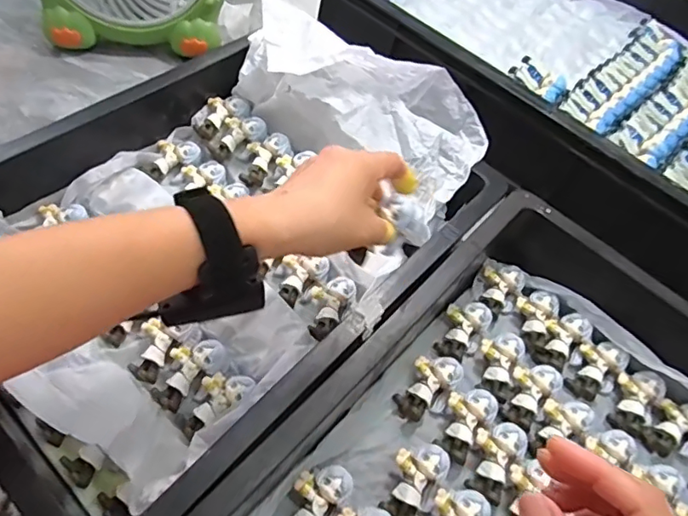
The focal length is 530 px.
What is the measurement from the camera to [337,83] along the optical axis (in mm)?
513

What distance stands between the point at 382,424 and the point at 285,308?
12.2 centimetres

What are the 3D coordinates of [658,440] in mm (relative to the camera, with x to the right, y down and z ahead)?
(262, 153, 475)

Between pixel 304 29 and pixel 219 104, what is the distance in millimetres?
117

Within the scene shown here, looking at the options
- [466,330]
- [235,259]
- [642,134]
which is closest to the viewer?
[235,259]

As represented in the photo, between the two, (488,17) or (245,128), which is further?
(488,17)

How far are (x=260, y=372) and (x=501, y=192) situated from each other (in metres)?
0.272

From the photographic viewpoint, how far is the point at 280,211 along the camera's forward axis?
0.995 feet

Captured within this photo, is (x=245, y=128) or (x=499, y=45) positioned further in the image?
(x=499, y=45)

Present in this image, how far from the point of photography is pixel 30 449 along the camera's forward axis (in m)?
0.368

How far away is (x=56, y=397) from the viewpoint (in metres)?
0.362

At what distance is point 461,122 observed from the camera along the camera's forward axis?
0.551 meters

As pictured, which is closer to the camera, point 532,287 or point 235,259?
point 235,259

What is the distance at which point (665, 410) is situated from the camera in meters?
0.492

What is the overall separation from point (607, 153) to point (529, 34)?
11.38 inches

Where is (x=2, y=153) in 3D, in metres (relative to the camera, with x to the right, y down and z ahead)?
(-0.278, -0.085, 0.404)

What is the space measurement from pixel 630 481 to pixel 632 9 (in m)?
0.753

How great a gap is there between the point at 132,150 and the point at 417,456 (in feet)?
1.253

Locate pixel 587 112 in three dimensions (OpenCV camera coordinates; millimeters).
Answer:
(273, -165, 618)

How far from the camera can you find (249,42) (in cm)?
52.1

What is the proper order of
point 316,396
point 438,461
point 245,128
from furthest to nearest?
point 245,128 > point 438,461 > point 316,396

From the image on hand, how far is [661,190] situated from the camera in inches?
20.26

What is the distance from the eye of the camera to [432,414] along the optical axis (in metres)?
0.456
